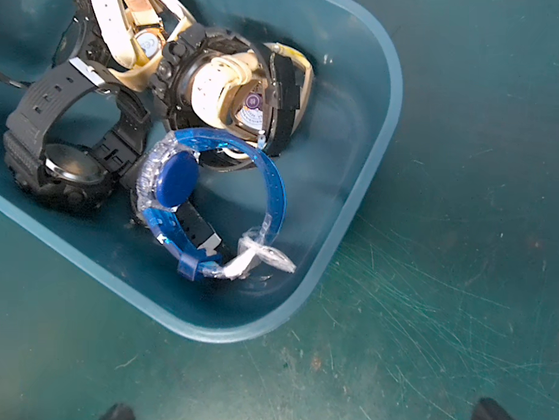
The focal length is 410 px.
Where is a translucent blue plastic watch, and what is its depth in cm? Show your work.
Position in the image: (168, 177)
Endpoints: (204, 128), (221, 278)
Apparent size = √((221 - 204)² + (278 - 128)²) = 151 px
Physical size ≈ 7.1 cm
Distance from the camera = focal length × physical size / apparent size = 410 × 7.1 / 151 = 19.3 cm
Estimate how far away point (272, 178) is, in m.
0.21
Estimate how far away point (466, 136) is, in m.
0.25
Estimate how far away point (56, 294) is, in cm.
25.6
